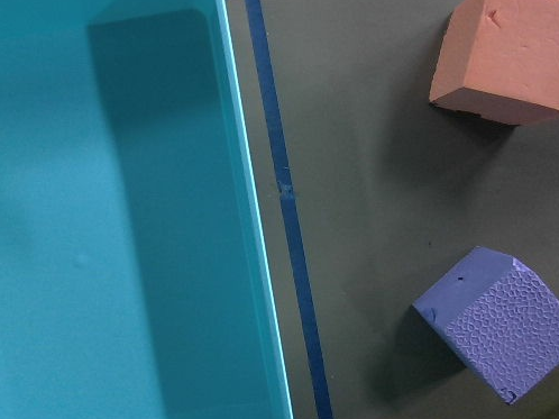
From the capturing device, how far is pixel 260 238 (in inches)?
9.63

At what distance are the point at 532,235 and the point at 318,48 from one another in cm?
19.0

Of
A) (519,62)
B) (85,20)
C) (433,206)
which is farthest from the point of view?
(433,206)

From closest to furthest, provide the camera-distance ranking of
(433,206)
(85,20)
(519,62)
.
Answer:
(519,62), (85,20), (433,206)

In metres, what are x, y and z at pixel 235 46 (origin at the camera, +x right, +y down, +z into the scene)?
(-0.029, -0.106, 0.340)

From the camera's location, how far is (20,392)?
1.125ft

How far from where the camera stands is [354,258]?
35.4 cm

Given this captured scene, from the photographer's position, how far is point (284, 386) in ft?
0.817

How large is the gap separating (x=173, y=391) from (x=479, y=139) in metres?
0.265

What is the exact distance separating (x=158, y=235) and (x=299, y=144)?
0.111 metres

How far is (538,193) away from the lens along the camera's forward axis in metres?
0.359

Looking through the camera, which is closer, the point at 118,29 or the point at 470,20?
the point at 470,20

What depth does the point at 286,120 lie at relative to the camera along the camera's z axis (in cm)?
34.5

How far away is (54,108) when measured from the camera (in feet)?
1.093

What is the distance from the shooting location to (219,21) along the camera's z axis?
240 mm

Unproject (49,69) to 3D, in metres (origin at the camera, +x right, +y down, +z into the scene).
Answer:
(-0.149, -0.091, 0.331)

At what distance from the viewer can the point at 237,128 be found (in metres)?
0.243

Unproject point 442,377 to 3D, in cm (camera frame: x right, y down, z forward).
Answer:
(11.1, 11.5, 36.3)

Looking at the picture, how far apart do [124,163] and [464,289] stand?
229 millimetres

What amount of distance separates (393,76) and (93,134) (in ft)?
0.656

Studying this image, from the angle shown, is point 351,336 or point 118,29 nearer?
point 118,29

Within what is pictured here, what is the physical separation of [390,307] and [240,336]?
0.103 metres

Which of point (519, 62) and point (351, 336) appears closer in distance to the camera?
point (519, 62)
